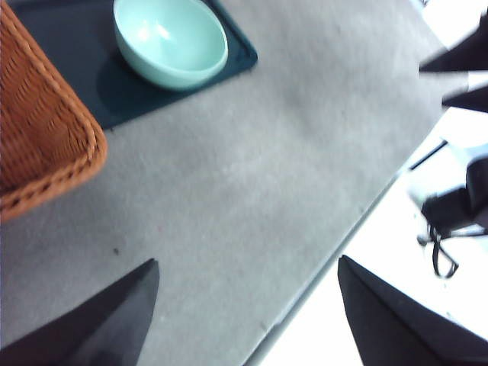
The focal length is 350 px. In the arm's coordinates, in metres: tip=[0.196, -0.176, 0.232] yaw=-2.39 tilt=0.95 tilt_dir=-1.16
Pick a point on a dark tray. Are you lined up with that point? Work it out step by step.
Dark tray: pixel (92, 98)
Where the gripper would land if it went straight down: (145, 334)
Offset right in the picture ≈ -0.085 m
Offset up in the picture ≈ 0.212 m
Picture right, in the arm's axes = (cos(yaw), sin(yaw)) = (cos(-2.39), sin(-2.39)) = (-0.731, -0.683)
Picture up, in the arm's axes = (-sin(yaw), cos(yaw)) = (0.683, -0.731)
Move = offset right × picture right + offset up × picture up = -0.085 × (-0.731, -0.683) + 0.212 × (0.683, -0.731) = (0.207, -0.097) m
New position = tip + move = (0.196, -0.176) + (0.207, -0.097) = (0.403, -0.273) m
Distance to move = √(0.207² + (-0.097)²) = 0.229 m
Lined up (within 0.02 m)? 0.229 ≥ 0.02, so no
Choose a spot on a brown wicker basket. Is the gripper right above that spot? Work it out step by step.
Brown wicker basket: pixel (39, 144)
Where the gripper would land if it went straight down: (145, 334)
Offset right in the picture ≈ -0.114 m
Offset up in the picture ≈ 0.143 m
Picture right, in the arm's axes = (cos(yaw), sin(yaw)) = (cos(-2.39), sin(-2.39)) = (-0.731, -0.683)
Picture up, in the arm's axes = (-sin(yaw), cos(yaw)) = (0.683, -0.731)
Move = offset right × picture right + offset up × picture up = -0.114 × (-0.731, -0.683) + 0.143 × (0.683, -0.731) = (0.181, -0.027) m
New position = tip + move = (0.196, -0.176) + (0.181, -0.027) = (0.377, -0.203) m
Distance to move = √(0.181² + (-0.027)²) = 0.183 m
Lined up (within 0.02 m)? 0.183 ≥ 0.02, so no
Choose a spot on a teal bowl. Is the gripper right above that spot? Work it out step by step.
Teal bowl: pixel (170, 40)
Where the gripper would land if it went straight down: (145, 334)
Offset right in the picture ≈ -0.020 m, after correcting for the viewing angle (in raw pixels, the point is right of the landing spot)
Offset up in the picture ≈ 0.326 m
Picture right, in the arm's axes = (cos(yaw), sin(yaw)) = (cos(-2.39), sin(-2.39)) = (-0.731, -0.683)
Picture up, in the arm's axes = (-sin(yaw), cos(yaw)) = (0.683, -0.731)
Move = offset right × picture right + offset up × picture up = -0.020 × (-0.731, -0.683) + 0.326 × (0.683, -0.731) = (0.237, -0.225) m
New position = tip + move = (0.196, -0.176) + (0.237, -0.225) = (0.433, -0.401) m
Distance to move = √(0.237² + (-0.225)²) = 0.327 m
Lined up (within 0.02 m)? 0.327 ≥ 0.02, so no
